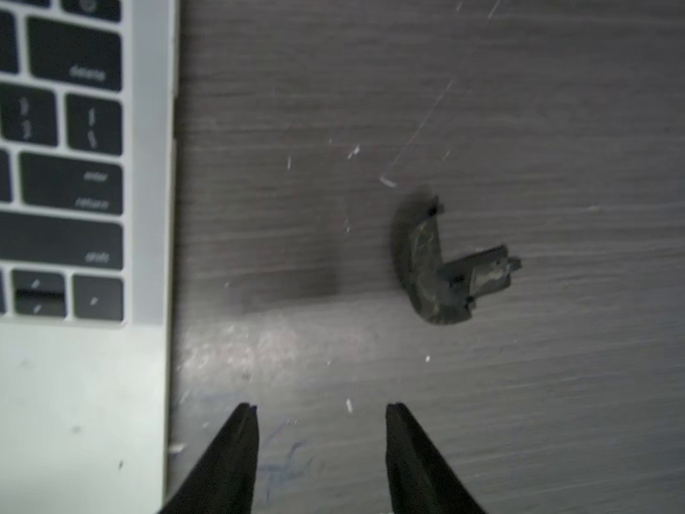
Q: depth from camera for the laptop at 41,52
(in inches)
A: 3.7 in
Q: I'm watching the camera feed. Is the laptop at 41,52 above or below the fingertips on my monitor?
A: above
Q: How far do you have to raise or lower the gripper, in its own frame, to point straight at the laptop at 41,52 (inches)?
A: up by 3.7 in
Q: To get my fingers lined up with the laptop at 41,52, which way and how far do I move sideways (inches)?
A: left by 3.5 in
